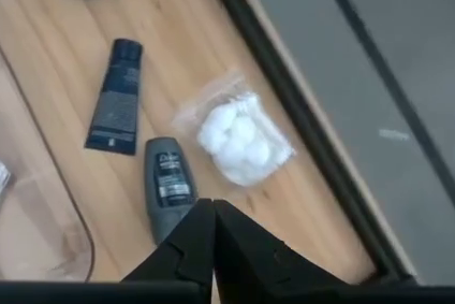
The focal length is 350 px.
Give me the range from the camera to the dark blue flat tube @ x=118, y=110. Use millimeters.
Roughly 319 millimeters from the viewpoint.
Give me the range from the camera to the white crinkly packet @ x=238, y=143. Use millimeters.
Roughly 335 millimeters from the viewpoint.
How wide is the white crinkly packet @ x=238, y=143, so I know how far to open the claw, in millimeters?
I'd put it at 71 millimeters.
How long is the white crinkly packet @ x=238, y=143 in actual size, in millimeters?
Estimated 106 millimeters.
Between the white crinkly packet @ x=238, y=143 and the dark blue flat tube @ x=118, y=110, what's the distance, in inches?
Around 4.6 inches, point to point.
